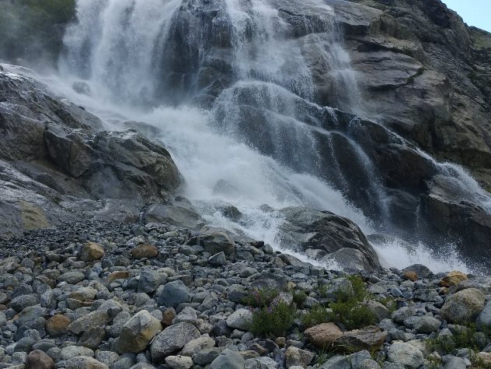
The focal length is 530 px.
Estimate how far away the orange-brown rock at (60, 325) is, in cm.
682.4
